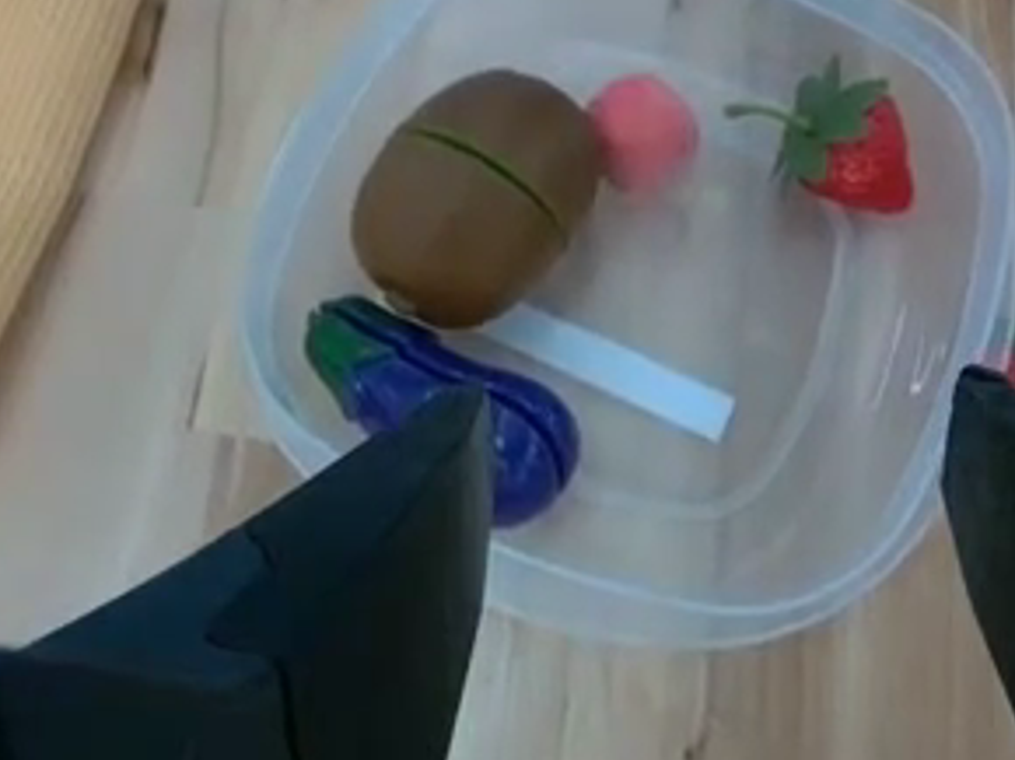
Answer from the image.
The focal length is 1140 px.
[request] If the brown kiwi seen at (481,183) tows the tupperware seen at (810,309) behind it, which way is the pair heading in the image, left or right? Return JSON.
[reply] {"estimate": "left"}
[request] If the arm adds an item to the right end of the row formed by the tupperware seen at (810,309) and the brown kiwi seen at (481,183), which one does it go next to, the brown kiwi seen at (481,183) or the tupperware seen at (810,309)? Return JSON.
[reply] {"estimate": "the tupperware"}
